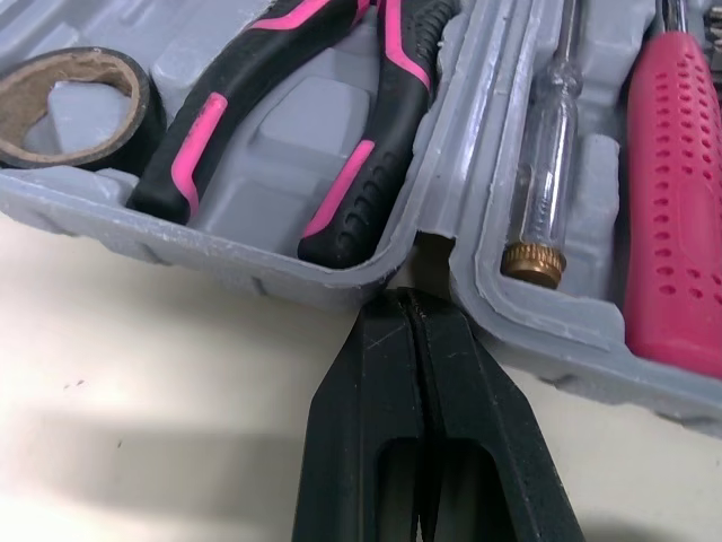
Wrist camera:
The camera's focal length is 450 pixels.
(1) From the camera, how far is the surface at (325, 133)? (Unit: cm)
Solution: 10.7cm
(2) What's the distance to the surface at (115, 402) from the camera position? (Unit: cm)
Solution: 9.0cm
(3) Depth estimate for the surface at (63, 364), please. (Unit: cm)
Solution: 9.2cm
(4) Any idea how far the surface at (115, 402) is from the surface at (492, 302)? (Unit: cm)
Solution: 7.8cm
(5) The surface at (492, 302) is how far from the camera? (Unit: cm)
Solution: 7.9cm
